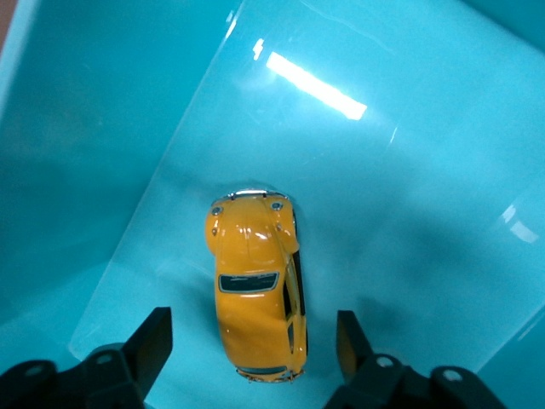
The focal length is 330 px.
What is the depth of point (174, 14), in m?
0.127
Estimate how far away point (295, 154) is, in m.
0.180
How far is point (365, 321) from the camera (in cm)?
19.5
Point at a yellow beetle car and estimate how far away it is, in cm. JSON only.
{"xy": [256, 282], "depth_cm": 16.4}
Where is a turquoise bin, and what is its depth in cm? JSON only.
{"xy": [86, 128], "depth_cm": 12.1}
